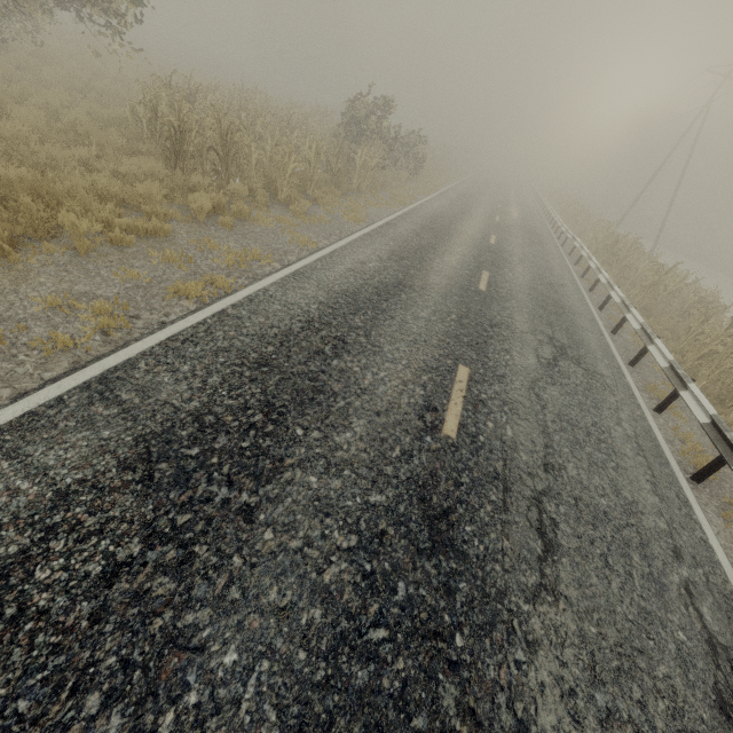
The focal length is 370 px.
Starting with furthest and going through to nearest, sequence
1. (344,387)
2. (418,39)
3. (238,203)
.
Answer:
(418,39), (238,203), (344,387)

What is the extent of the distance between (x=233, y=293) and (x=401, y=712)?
529 cm

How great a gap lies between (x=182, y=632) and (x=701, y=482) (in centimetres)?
748

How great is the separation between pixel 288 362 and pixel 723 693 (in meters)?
5.11

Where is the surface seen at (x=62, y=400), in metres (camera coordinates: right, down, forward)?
(-2.76, 0.31, 3.33)

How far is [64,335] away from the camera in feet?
12.9

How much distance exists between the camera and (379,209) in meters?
13.9

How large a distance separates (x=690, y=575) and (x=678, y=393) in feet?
12.6

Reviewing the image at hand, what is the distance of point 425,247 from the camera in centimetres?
1076

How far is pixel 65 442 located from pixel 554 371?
7152mm

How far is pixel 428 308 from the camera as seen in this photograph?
23.9 ft

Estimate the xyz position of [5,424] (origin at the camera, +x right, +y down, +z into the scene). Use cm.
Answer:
(-296, 47, 300)

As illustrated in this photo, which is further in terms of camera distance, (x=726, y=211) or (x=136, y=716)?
(x=726, y=211)

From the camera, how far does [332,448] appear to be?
3.73m

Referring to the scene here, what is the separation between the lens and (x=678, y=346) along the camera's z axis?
36.4ft

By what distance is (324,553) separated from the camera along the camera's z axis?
9.43ft

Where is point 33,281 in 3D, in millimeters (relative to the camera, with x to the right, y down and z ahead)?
(-4280, -1098, 4715)

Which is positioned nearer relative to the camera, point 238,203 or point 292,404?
point 292,404

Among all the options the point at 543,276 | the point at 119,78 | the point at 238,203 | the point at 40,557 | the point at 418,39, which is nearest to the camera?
the point at 40,557

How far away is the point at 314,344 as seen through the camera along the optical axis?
5145 mm

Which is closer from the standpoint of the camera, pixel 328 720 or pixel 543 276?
pixel 328 720

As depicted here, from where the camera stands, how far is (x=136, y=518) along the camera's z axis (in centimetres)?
269
